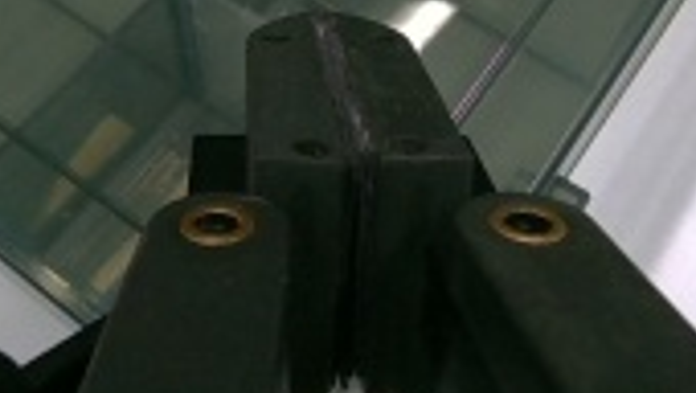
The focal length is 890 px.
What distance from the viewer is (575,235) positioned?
3.00 inches

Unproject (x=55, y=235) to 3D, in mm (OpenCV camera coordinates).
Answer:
(-53, 7, 160)

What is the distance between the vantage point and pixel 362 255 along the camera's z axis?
3.39 inches

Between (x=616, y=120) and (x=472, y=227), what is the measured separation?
111 millimetres

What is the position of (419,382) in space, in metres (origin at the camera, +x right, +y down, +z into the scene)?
(0.007, 0.018, 0.089)

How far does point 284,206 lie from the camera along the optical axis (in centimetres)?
8.3

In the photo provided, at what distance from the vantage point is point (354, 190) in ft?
0.279

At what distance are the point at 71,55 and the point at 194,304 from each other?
12.5 cm

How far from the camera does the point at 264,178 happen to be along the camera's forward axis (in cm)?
8.2

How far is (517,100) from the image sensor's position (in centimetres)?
17.7

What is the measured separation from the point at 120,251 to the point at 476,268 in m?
0.101

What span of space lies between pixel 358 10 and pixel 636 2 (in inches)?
2.19

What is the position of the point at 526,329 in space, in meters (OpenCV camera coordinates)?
(0.012, 0.009, 0.065)

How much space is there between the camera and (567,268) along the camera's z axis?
7.2 cm

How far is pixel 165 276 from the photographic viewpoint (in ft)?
0.224

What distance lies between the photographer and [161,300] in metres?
0.066

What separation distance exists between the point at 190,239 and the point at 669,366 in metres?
0.036
